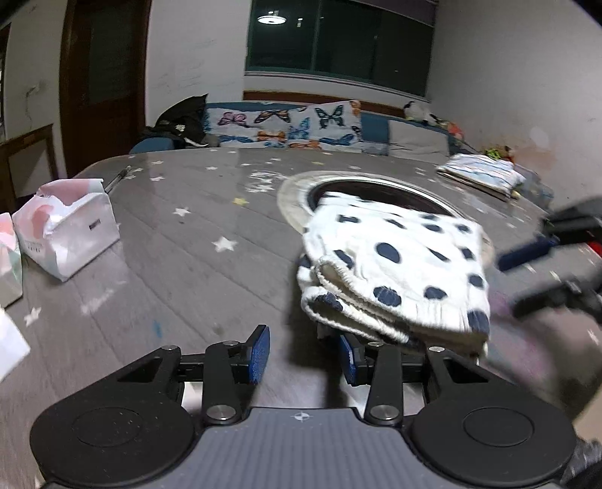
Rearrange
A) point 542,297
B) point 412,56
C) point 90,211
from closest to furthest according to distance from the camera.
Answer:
point 542,297 < point 90,211 < point 412,56

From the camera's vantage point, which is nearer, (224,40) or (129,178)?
(129,178)

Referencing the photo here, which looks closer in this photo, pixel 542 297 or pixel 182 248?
pixel 542 297

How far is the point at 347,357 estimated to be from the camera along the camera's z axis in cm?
11.1

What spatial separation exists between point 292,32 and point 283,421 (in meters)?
3.102

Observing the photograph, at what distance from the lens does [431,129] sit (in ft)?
6.769

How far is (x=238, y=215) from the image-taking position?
1.042 feet

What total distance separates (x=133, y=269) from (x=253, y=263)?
111mm

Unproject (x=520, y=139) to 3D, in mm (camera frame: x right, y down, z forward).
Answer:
(1766, -1011, 1623)

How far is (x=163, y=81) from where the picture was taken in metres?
1.608

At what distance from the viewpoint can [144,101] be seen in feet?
5.440

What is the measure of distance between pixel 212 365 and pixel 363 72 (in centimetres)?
326.7

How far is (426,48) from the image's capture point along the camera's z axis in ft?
7.733

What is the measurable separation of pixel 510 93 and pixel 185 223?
2.675 meters

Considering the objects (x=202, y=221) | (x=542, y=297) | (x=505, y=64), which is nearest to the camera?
(x=542, y=297)

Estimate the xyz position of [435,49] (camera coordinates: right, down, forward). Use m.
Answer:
(1.528, -2.491, 2.300)

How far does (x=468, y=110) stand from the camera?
213.9 cm

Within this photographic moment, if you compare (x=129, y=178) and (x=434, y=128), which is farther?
(x=434, y=128)

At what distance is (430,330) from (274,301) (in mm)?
113

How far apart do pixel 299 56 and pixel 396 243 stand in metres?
2.933

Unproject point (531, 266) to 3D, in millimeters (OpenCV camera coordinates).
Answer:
(325, 4, 304)

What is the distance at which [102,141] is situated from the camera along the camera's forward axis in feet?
5.802

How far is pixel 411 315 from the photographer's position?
5.87 inches
